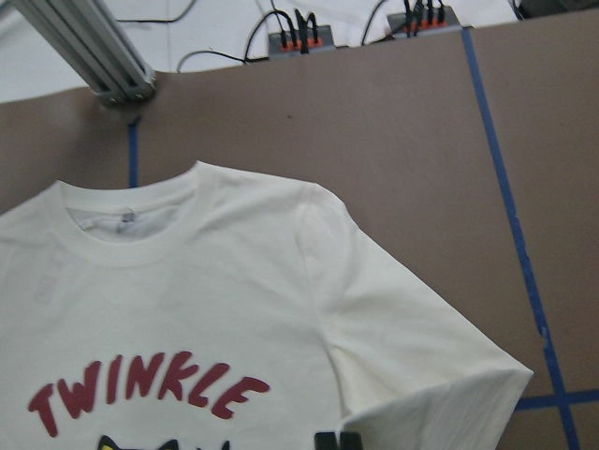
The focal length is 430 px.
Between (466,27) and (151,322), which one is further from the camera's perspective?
(466,27)

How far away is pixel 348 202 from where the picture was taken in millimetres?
461

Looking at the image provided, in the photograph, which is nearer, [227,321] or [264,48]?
[227,321]

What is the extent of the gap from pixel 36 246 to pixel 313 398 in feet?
1.121

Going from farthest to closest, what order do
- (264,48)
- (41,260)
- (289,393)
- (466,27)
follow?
(264,48)
(466,27)
(41,260)
(289,393)

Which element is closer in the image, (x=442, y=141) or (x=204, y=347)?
(x=204, y=347)

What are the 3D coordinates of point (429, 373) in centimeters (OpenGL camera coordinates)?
(12.0, -14.0, -40.5)

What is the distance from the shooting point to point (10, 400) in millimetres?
431

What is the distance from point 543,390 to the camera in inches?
15.43

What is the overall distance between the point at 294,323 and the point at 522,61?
386 millimetres

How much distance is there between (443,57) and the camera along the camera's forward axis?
49.9 cm

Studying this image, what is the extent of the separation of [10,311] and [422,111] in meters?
0.496

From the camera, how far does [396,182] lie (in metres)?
0.462

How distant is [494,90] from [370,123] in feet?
0.468

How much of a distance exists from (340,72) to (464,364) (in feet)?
1.119

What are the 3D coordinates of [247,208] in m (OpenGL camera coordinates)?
(-0.058, 0.016, -0.469)

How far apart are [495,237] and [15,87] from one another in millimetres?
720

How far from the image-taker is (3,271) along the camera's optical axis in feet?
1.551

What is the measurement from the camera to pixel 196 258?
1.502 feet

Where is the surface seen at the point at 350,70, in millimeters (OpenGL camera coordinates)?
(58, 178, -505)

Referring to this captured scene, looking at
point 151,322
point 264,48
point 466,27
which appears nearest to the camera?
point 151,322

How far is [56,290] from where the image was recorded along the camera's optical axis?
46.2 centimetres

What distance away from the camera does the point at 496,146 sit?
1.518ft
